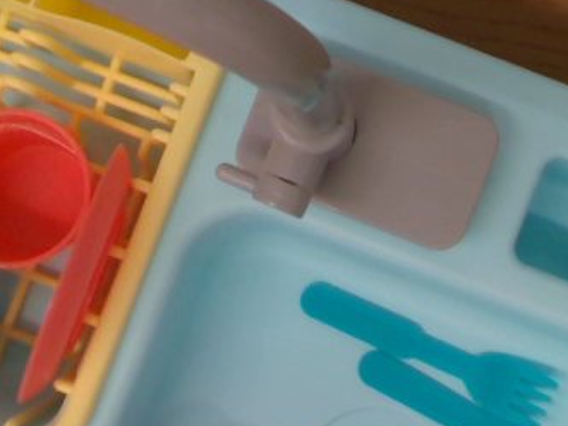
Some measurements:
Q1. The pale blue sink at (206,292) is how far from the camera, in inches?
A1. roughly 16.8 in

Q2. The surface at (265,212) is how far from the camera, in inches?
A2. roughly 14.7 in

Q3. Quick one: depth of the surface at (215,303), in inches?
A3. roughly 17.0 in

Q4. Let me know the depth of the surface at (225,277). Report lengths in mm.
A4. roughly 431 mm

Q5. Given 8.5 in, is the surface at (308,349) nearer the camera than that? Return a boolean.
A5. false

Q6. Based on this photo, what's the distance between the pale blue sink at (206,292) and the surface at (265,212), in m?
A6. roughly 0.067 m

